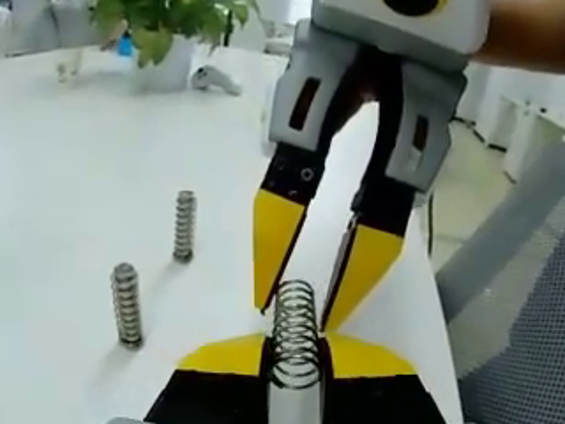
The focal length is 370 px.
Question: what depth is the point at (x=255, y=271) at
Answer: Roughly 148 millimetres.

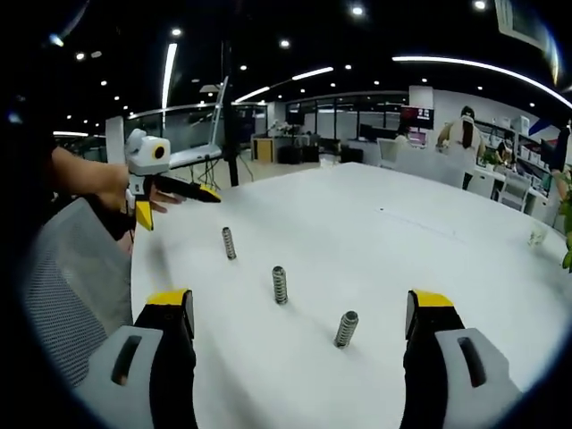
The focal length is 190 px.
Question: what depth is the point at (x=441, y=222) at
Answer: Roughly 401 millimetres.

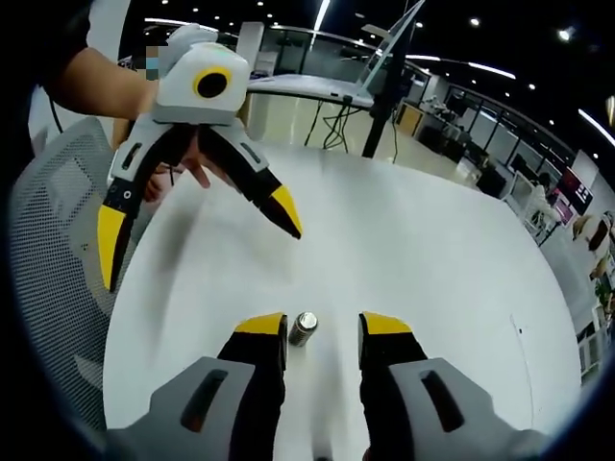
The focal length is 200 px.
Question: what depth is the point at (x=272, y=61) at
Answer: Roughly 3672 millimetres.

